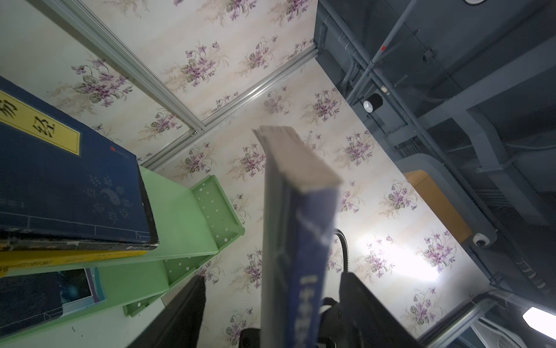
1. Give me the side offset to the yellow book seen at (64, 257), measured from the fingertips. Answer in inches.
7.5 in left
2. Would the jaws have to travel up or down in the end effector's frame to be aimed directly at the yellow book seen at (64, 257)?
down
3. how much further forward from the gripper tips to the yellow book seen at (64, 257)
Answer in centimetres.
6.7 cm
